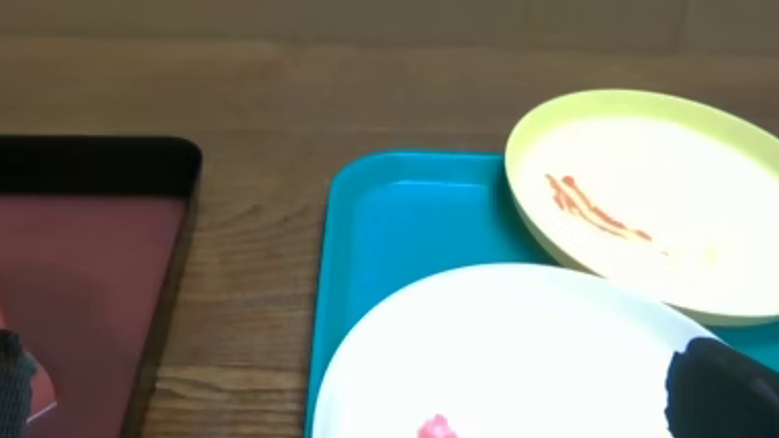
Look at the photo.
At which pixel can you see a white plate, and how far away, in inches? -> (516, 375), 11.4 inches
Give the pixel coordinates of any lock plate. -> not visible
